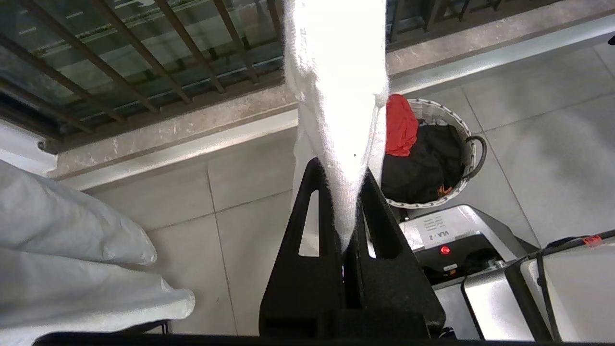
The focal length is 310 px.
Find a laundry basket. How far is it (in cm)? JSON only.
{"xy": [452, 143], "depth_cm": 95.1}
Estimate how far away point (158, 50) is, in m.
0.933
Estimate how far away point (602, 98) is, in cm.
123.4
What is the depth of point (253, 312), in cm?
117.2
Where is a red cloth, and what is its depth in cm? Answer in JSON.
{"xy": [400, 125], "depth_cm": 95.4}
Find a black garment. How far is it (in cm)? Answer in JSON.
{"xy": [422, 164], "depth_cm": 95.9}
